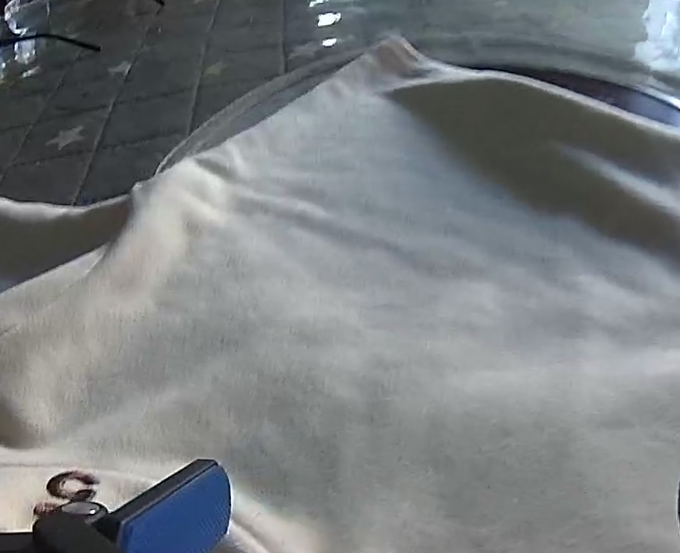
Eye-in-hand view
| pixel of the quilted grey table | (230, 43) |
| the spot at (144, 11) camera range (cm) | 54.6 |
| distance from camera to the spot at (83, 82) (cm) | 43.2 |
